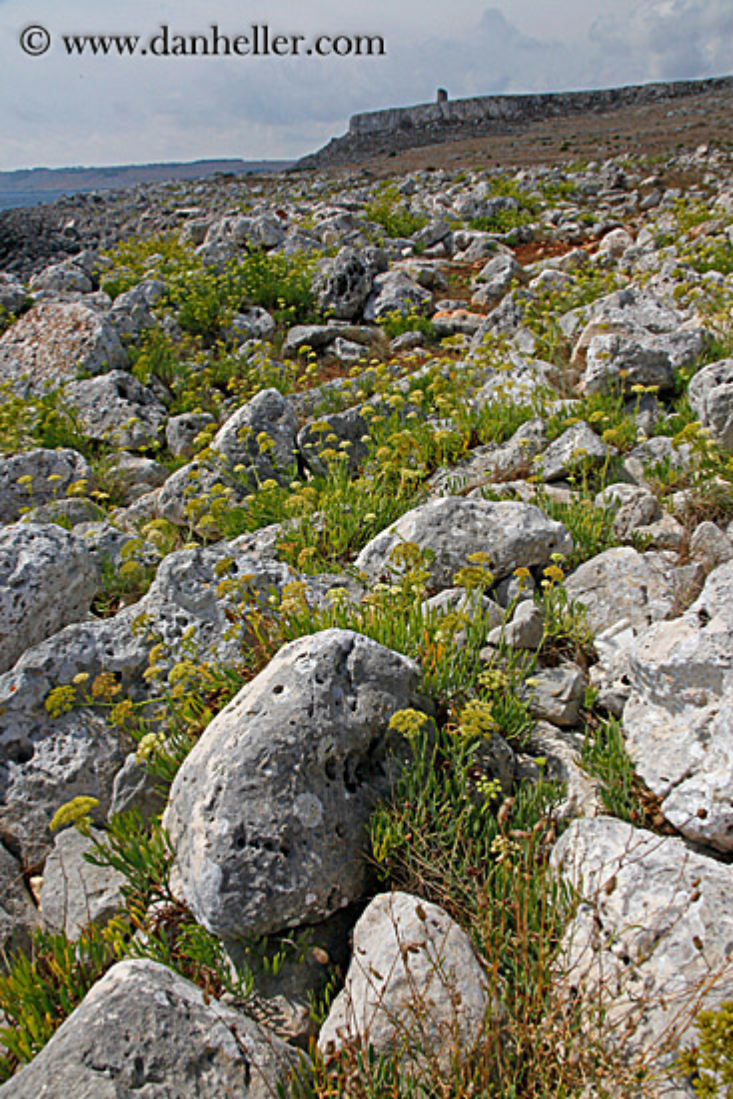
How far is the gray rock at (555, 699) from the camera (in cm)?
353.0
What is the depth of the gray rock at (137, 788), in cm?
347.9
